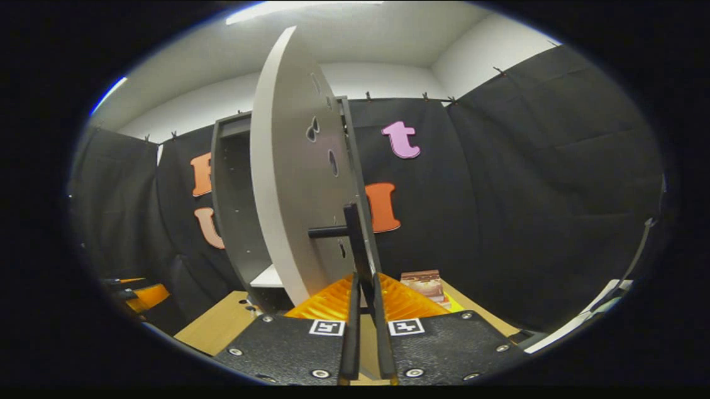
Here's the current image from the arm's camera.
<question>Need depth of the spot at 480,140 from the camera.
[1] 98.3 cm
[2] 174.8 cm</question>
<answer>[1]</answer>
<question>Need depth of the spot at 507,240 from the camera.
[1] 89.6 cm
[2] 44.5 cm
[3] 22.1 cm
[4] 180.2 cm</question>
<answer>[1]</answer>
<question>Need depth of the spot at 444,142 from the camera.
[1] 110.3 cm
[2] 158.6 cm</question>
<answer>[1]</answer>
